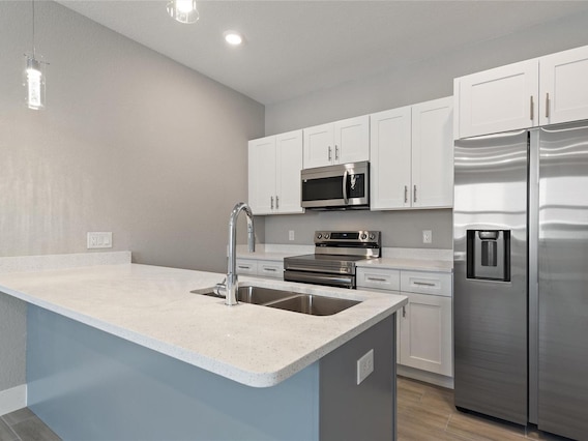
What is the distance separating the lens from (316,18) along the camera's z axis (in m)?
2.49

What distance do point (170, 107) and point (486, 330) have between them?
124 inches

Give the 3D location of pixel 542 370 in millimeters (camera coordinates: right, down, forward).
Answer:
(1441, 865, 1837)

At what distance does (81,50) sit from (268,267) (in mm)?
2363

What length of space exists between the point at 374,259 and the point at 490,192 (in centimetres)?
128

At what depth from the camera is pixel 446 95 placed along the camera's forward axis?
291cm

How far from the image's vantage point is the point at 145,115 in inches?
115

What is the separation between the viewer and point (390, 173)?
2940mm

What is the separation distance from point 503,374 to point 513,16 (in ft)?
8.36

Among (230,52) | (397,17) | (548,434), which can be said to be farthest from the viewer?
(230,52)

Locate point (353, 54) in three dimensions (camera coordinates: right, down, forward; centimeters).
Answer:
(55, -153, 299)

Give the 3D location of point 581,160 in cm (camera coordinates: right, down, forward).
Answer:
(159, -33, 175)

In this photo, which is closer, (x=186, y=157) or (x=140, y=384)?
(x=140, y=384)

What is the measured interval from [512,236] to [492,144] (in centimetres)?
59

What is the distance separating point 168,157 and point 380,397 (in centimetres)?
272

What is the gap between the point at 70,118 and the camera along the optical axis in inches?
96.4

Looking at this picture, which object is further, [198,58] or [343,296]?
[198,58]

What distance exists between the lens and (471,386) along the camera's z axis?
207cm

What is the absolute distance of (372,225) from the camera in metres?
3.34

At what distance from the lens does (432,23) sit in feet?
8.23

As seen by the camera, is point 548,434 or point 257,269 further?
point 257,269

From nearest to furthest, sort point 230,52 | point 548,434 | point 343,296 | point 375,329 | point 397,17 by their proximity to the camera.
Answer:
point 375,329, point 343,296, point 548,434, point 397,17, point 230,52

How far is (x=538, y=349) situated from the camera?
185 centimetres
